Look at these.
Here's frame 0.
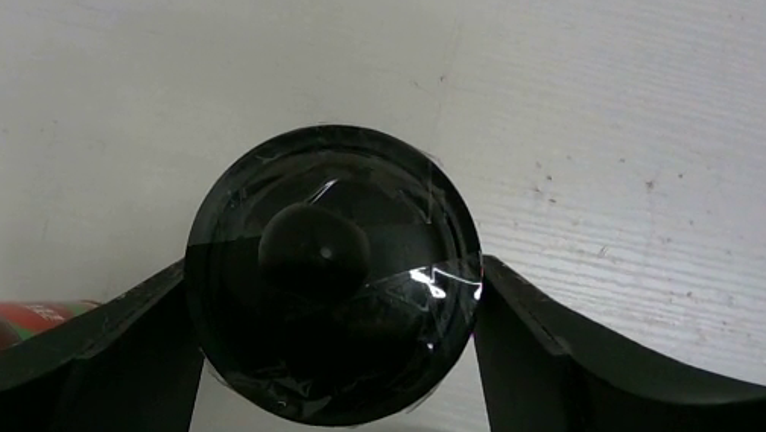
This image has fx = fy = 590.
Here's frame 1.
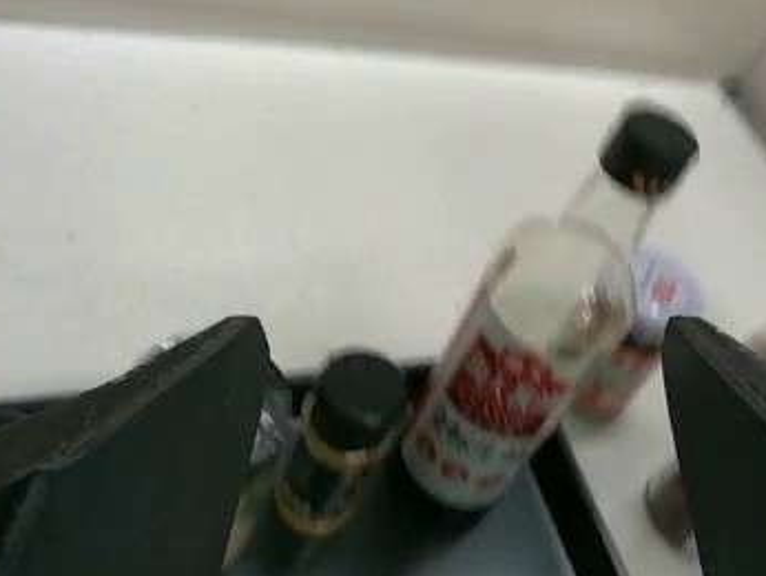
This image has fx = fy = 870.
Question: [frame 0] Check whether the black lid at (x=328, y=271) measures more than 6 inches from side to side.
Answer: no

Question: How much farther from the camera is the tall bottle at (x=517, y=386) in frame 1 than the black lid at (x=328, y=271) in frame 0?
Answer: 10.3 inches

